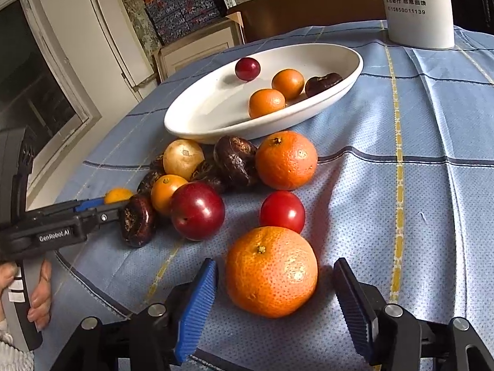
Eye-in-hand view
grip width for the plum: 4 cm
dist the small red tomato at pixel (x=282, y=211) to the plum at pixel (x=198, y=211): 6 cm
